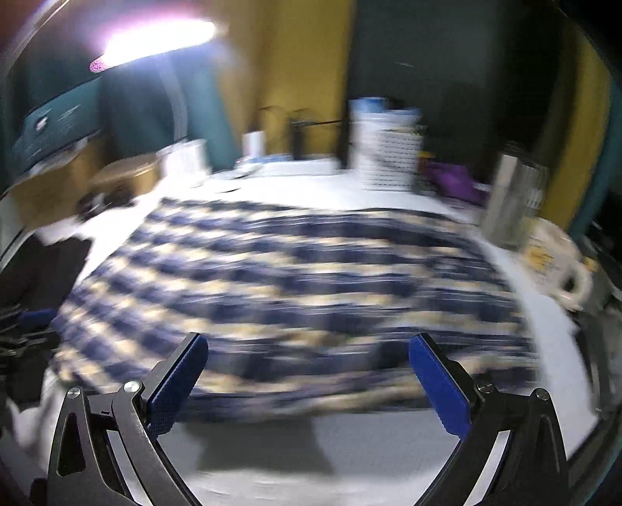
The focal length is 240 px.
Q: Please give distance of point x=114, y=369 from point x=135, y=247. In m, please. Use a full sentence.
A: In the real scene, point x=114, y=369 and point x=135, y=247 are separated by 0.157 meters, point to point.
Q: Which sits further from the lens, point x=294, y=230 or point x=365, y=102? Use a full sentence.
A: Between point x=365, y=102 and point x=294, y=230, the greater distance from the camera belongs to point x=365, y=102.
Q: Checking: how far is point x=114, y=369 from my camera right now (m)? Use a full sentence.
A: The z-distance from the camera to point x=114, y=369 is 0.125 meters.
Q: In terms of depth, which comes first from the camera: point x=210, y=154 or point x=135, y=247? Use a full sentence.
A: Weighing point x=210, y=154 against point x=135, y=247 for camera distance, the nearer is point x=135, y=247.
